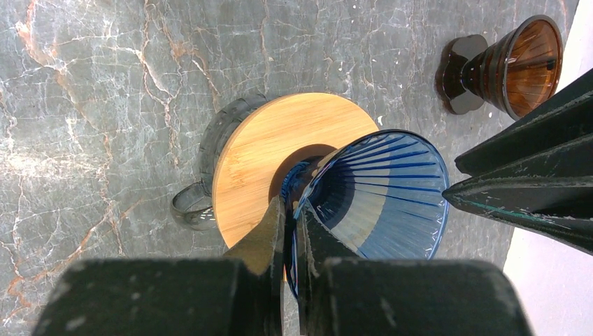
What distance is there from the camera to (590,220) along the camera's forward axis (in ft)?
0.361

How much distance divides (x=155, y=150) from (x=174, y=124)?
0.025 meters

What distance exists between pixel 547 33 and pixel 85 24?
16.76 inches

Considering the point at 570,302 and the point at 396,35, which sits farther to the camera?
the point at 570,302

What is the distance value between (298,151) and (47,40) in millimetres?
183

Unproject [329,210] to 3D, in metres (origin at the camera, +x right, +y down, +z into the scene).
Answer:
(0.021, 0.026, 0.187)

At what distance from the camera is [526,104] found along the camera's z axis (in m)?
0.338

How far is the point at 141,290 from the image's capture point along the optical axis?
32 mm

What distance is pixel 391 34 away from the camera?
32.0 centimetres

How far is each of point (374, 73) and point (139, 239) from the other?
0.905ft

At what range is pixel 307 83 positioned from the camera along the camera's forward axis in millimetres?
288

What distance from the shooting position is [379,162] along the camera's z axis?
0.162m

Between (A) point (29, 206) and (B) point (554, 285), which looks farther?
(B) point (554, 285)

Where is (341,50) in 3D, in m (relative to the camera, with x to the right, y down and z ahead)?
(0.046, -0.116, 0.297)

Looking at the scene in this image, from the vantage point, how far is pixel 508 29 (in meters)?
0.404

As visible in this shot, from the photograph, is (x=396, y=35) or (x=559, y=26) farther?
(x=559, y=26)

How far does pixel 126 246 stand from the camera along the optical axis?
0.245 metres
